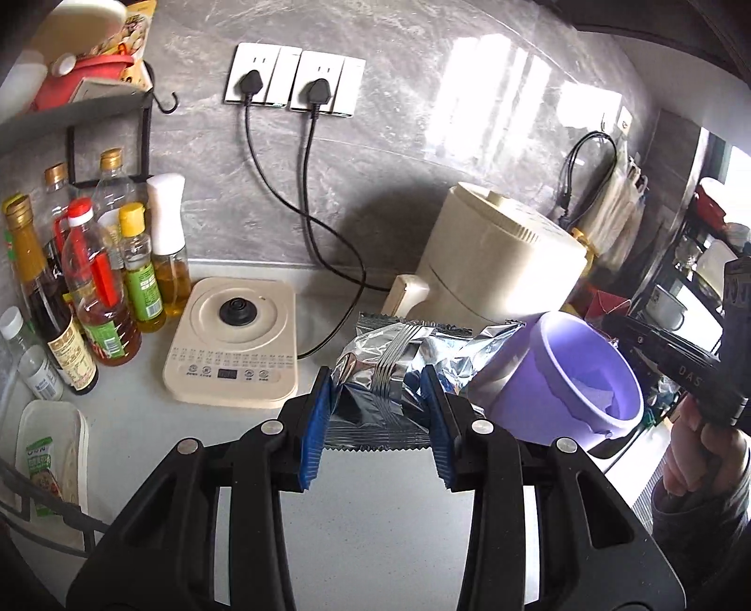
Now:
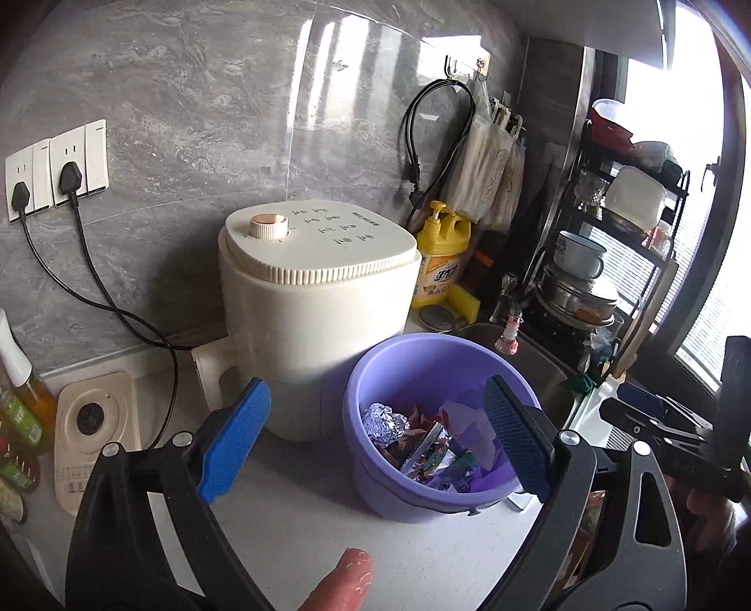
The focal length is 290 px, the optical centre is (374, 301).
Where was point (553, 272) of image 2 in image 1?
[645, 317]
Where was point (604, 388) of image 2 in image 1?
[658, 430]
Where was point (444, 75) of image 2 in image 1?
[600, 128]
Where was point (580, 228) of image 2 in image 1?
[672, 285]
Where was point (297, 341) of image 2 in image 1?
[514, 286]
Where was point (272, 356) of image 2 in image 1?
[487, 292]
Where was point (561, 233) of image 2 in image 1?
[657, 286]
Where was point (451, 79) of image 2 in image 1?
[604, 133]
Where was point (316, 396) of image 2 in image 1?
hidden
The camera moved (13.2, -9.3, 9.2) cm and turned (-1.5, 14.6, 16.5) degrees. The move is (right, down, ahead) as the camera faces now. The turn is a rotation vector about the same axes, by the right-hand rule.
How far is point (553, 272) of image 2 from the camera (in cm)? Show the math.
In image 1: (645, 317)
Lens distortion: too large to triangulate
Estimated depth ≈ 59.5 cm
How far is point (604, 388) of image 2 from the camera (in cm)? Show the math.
In image 1: (658, 430)
Lens distortion: too large to triangulate
Estimated depth ≈ 51.0 cm
